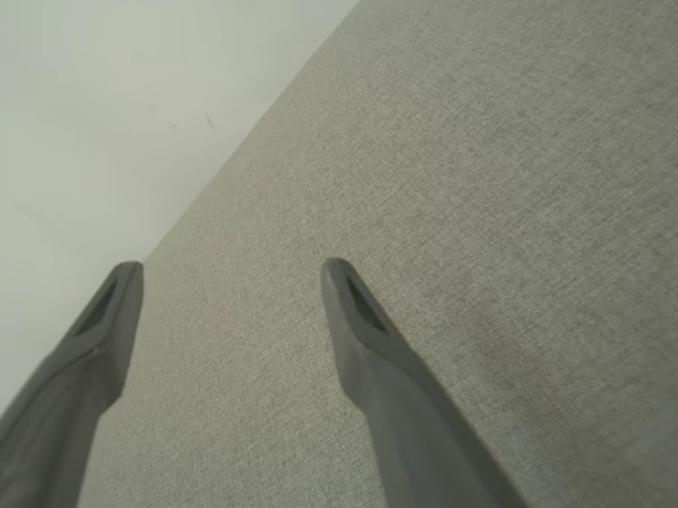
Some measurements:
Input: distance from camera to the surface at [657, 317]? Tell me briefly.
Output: Roughly 13.6 cm from the viewpoint.
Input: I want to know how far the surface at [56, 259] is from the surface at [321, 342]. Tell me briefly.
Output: About 60.4 cm, straight-line.
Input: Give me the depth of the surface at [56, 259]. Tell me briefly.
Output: It's roughly 62.9 cm from the lens.
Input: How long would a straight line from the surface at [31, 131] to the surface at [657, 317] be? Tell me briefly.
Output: About 64.0 cm apart.
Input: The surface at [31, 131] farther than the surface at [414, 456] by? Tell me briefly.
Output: Just about 45.0 cm.
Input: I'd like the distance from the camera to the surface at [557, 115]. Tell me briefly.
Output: I'd estimate 18.2 cm.
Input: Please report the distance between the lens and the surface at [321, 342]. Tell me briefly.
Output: It's 20.7 cm away.
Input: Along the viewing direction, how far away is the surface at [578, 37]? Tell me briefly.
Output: I'd estimate 19.3 cm.
